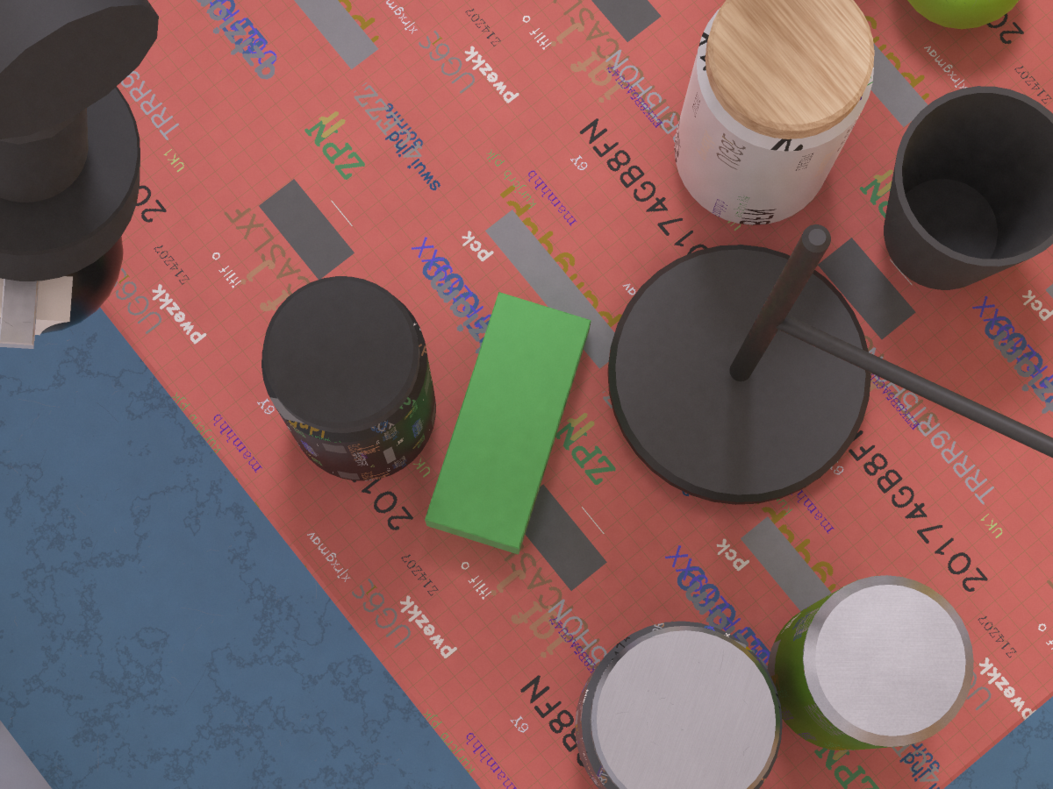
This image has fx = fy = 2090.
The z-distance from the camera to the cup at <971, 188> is ninety-six centimetres.
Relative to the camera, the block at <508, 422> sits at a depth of ninety-two centimetres.
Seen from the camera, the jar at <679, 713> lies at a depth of eighty-one centimetres.
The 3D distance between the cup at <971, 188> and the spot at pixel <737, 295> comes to twelve centimetres.
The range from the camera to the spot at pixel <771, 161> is eighty-six centimetres.
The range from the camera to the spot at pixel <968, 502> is ninety-four centimetres.
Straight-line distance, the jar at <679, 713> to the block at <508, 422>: seventeen centimetres.
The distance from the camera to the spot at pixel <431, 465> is ninety-four centimetres.
